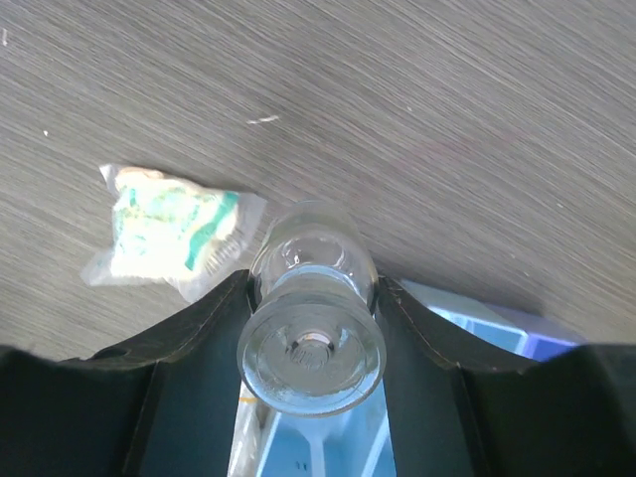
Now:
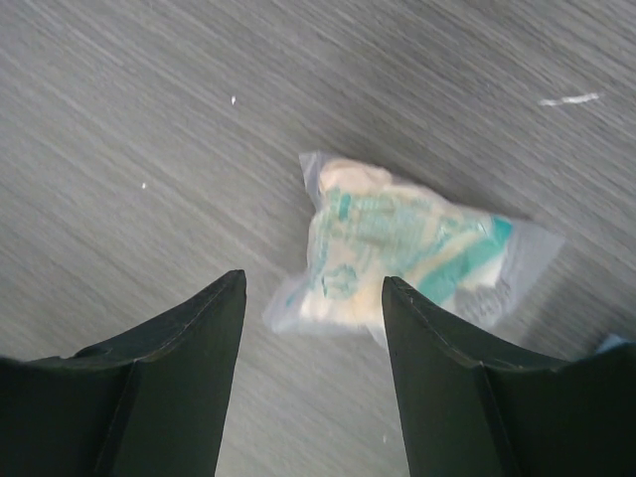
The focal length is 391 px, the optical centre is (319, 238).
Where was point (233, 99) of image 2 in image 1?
[45, 132]
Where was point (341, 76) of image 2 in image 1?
[122, 113]
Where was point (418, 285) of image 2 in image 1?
[188, 241]
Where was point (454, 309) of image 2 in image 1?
[212, 251]
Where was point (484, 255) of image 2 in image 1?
[223, 216]
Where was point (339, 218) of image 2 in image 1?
[130, 204]
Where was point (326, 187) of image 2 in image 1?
[120, 186]
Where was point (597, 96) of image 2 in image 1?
[278, 117]
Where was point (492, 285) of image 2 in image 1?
[230, 233]
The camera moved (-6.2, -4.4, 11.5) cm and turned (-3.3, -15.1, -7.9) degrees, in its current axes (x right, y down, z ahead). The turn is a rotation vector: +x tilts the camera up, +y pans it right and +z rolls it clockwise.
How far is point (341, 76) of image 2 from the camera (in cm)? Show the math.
Match in image 1: (122, 113)
Lens distortion: small
Without the rotation = (122, 113) rotated by (3.3, 15.1, 7.9) degrees = (254, 82)
Shift in x = 254 - 341 = -87 px
Pixels from centre = 254 - 319 = -65 px
Depth = (focal length * move right - pixels from centre * move ahead) / shift = (391 * (-6.2) - (-65) * 11.5) / (-87) = (-2424.2 - (-747.5)) / (-87) = -1676.7 / (-87) = 19.3 cm
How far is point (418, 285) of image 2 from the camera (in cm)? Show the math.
Match in image 1: (188, 241)
Lens distortion: small
Without the rotation = (188, 241) rotated by (3.3, 15.1, 7.9) degrees = (297, 209)
Shift in x = 297 - 418 = -121 px
Pixels from centre = 297 - 319 = -22 px
Depth = (focal length * move right - pixels from centre * move ahead) / shift = (391 * (-6.2) - (-22) * 11.5) / (-121) = (-2424.2 - (-253)) / (-121) = -2171.2 / (-121) = 17.9 cm
